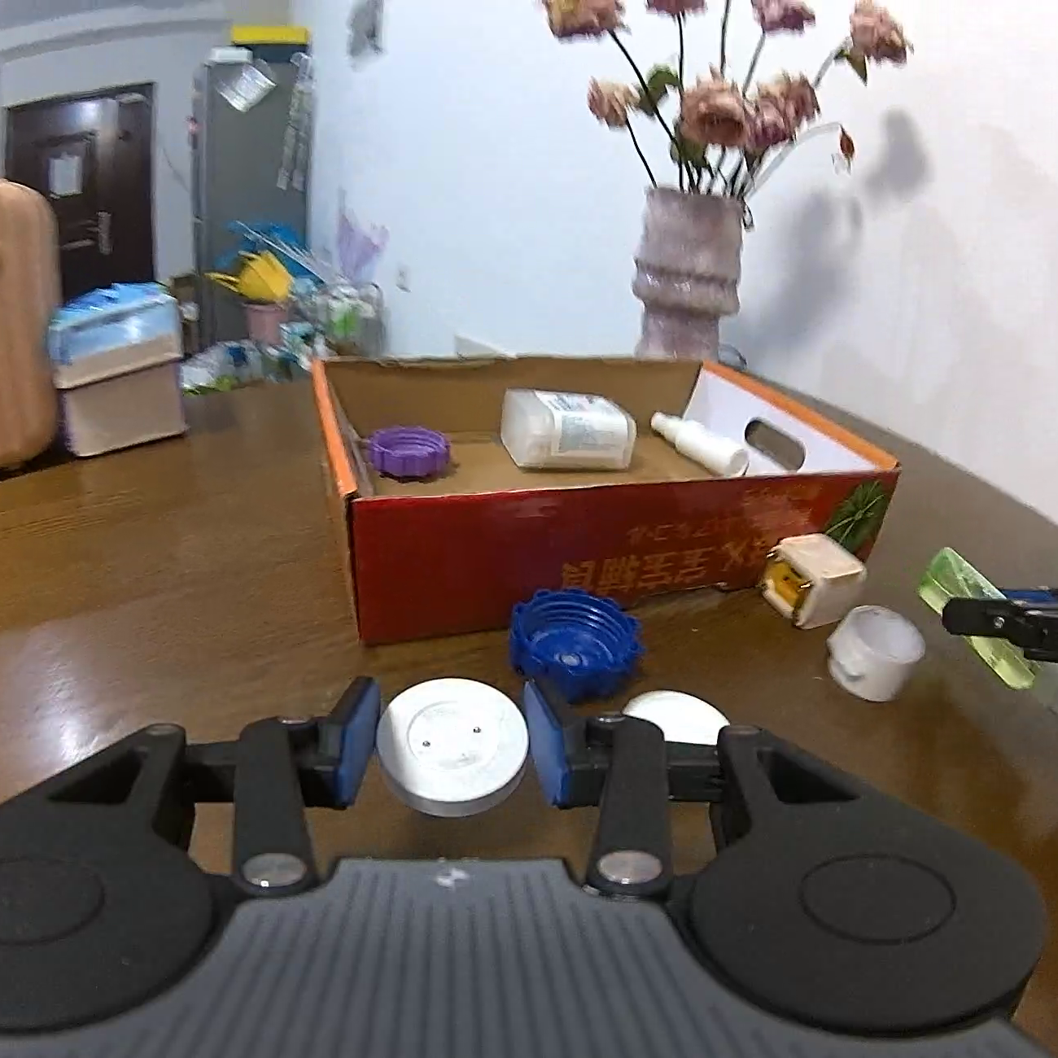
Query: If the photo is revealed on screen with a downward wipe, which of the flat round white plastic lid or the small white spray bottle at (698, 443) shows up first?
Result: the small white spray bottle
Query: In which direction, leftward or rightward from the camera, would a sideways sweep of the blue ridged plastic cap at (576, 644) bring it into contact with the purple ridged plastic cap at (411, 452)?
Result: leftward
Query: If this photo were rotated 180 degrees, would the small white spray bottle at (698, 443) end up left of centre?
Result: yes
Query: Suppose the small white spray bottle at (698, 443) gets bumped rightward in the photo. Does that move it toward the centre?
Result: no
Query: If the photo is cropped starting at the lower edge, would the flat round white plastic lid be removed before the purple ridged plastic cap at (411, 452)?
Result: yes
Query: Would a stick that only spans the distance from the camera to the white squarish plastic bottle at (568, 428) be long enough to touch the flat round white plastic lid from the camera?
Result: yes
